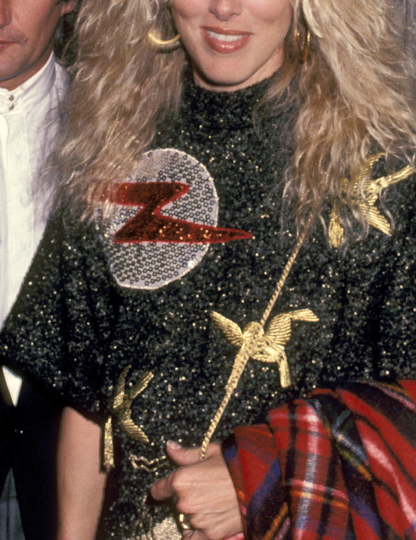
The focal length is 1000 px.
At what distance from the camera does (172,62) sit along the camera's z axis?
149cm

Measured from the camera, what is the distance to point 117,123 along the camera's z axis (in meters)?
1.47

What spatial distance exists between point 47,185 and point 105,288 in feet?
0.88

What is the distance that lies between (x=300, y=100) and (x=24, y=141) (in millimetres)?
577

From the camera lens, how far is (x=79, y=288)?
1421mm

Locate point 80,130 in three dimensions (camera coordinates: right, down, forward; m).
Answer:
(-0.19, -0.21, 1.51)

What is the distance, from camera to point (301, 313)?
1.28 m

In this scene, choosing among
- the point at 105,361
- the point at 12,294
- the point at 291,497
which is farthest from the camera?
the point at 12,294

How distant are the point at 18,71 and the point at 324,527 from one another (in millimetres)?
1005

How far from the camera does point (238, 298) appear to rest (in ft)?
4.28

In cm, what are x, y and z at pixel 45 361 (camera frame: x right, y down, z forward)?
(-23, 13, 143)

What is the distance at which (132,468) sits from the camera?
1.35m

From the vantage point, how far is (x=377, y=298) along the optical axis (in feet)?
4.20

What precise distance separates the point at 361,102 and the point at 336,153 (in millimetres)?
85

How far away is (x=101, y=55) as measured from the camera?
5.01 feet

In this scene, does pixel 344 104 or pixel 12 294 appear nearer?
pixel 344 104

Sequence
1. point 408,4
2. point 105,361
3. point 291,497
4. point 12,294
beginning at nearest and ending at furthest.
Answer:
point 291,497 → point 105,361 → point 12,294 → point 408,4

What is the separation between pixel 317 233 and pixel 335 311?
4.0 inches

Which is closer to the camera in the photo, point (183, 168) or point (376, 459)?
point (376, 459)

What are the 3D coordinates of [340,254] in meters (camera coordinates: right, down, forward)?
(0.17, -0.02, 1.28)

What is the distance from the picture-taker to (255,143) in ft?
4.52

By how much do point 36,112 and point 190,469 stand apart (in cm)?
82

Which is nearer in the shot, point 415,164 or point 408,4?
point 415,164
